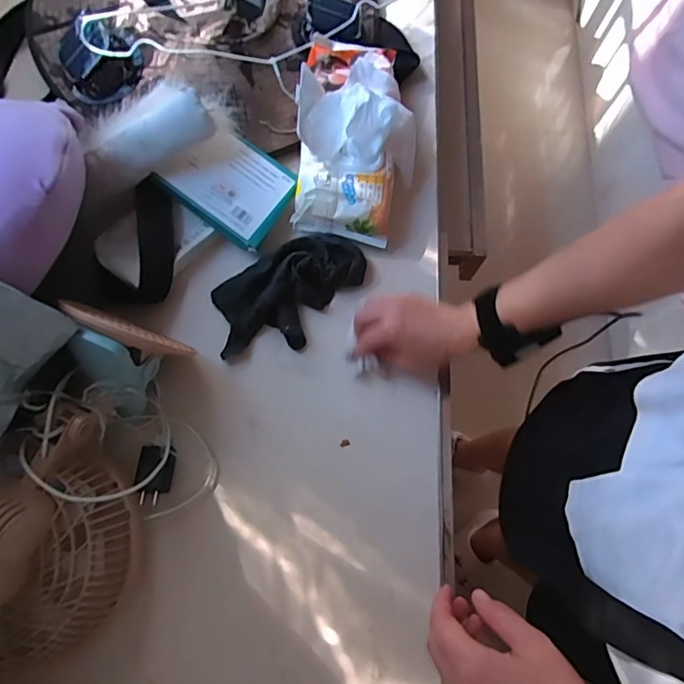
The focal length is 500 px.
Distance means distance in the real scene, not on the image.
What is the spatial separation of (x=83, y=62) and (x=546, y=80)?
1571mm

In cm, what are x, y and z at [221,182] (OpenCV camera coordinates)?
(-13.8, -18.4, 57.6)

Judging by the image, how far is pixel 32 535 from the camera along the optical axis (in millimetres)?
416

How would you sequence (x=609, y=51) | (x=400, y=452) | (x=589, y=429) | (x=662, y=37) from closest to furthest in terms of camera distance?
(x=589, y=429) < (x=400, y=452) < (x=662, y=37) < (x=609, y=51)

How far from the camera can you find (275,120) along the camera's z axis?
62.7 centimetres

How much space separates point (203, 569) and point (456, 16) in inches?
36.11

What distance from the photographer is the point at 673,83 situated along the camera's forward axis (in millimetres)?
1021

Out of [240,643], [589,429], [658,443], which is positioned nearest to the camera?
[658,443]

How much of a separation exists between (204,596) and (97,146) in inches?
18.95

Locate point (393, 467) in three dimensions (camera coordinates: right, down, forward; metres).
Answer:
(0.057, 0.137, 0.548)

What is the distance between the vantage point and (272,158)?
0.596 meters

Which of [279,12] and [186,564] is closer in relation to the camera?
[186,564]

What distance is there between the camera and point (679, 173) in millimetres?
982

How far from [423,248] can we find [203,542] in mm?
408

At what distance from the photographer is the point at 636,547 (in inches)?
12.79

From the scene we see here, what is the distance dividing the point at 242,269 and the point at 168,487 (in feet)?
0.821

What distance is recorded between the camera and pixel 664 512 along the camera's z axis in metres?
0.313

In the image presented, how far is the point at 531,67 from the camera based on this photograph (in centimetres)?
168.3

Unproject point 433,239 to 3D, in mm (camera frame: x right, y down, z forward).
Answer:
(113, -126, 615)

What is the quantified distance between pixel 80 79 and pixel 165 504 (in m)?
0.503

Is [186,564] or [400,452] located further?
[400,452]

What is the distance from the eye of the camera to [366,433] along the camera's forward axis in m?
0.557

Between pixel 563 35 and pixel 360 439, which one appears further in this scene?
pixel 563 35
